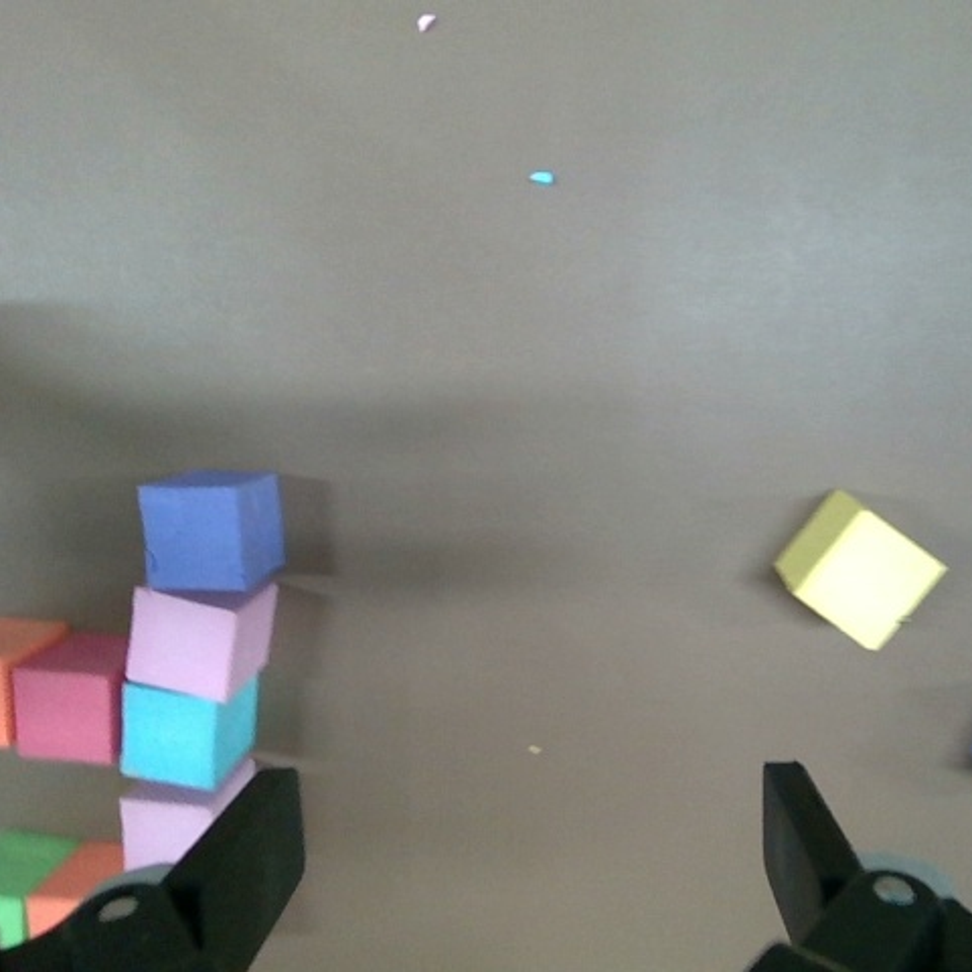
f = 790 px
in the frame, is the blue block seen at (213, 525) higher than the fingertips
Yes.
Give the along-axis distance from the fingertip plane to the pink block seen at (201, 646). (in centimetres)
Roughly 29.5 centimetres.
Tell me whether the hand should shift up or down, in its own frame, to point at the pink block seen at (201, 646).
Down.
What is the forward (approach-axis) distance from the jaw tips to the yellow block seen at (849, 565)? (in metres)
Roughly 0.274 metres.
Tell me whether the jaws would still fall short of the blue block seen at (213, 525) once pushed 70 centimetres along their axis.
No.
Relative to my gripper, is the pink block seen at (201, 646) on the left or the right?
Left.
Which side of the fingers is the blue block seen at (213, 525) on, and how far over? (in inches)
7.9 inches left.
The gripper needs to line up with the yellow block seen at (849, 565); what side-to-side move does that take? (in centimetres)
16.1 centimetres right.
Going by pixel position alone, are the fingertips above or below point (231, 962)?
Above.
